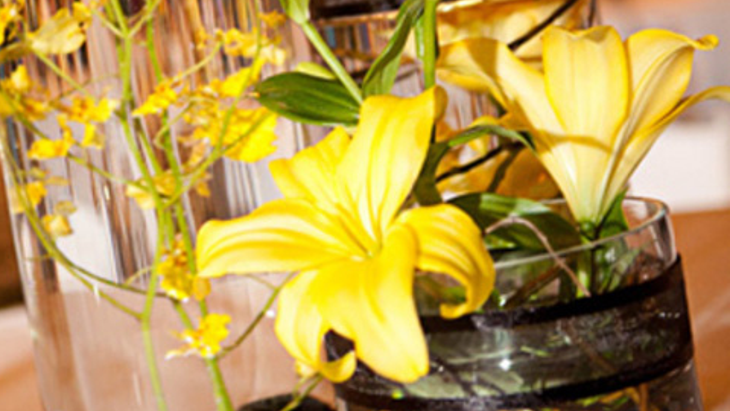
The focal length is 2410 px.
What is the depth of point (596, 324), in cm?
99.1
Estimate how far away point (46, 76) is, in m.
1.174
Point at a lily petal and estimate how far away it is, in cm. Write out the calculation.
Pixel: (274, 239)
Opposite edges: (196, 250), (349, 230)
Size in the image = sqrt((349 - 196)^2 + (250 - 230)^2) = 154 px
Physical size: about 6.4 cm
Distance from the camera = focal length * physical size / size in the image = 2410 * 6.4 / 154 = 100.2 cm
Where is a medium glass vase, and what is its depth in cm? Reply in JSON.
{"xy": [125, 11], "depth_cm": 117.0}
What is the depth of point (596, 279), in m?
1.002
